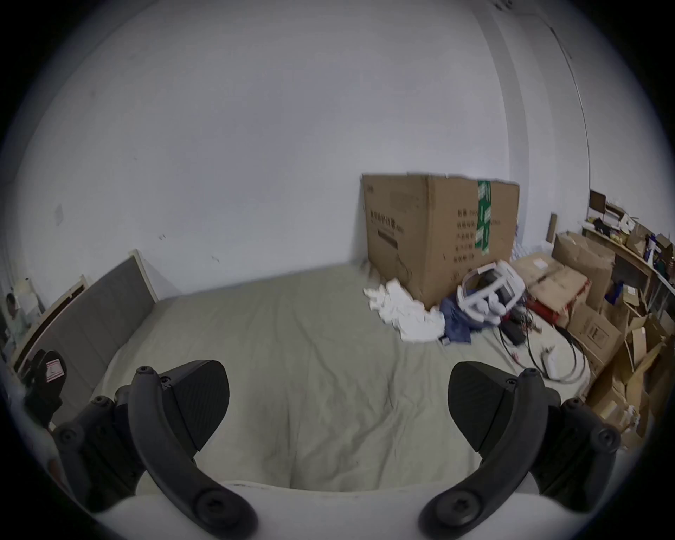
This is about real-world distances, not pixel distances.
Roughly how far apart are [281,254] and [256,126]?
739mm

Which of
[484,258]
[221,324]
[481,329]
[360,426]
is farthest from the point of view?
[221,324]

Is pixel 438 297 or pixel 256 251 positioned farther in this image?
pixel 256 251

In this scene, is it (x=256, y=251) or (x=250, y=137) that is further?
(x=256, y=251)

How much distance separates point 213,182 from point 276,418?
1108mm

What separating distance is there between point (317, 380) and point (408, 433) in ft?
0.925

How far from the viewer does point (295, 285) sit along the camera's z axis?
101.3 cm

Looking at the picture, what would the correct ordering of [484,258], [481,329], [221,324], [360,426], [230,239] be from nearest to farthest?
[360,426]
[481,329]
[484,258]
[221,324]
[230,239]

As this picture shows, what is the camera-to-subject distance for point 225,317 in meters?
0.806

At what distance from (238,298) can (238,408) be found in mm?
635

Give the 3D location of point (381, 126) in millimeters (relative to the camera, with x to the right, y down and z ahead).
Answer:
(251, -820, 932)

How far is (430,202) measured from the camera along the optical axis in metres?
0.531

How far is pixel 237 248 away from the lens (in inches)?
41.86

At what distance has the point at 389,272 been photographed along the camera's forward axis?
3.071 ft

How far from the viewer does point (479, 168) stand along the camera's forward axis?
1.159 metres

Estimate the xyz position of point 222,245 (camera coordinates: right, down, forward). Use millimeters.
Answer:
(-672, -144, 1036)

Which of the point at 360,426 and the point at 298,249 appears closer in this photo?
the point at 360,426

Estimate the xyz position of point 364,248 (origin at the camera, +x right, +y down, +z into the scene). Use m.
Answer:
(0.170, -0.137, 1.232)

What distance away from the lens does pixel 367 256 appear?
49.31 inches

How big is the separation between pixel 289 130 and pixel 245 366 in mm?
1083

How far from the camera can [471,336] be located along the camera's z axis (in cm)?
55.8

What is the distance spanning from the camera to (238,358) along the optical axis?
0.588 metres

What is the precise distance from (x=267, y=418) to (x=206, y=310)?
2.294ft
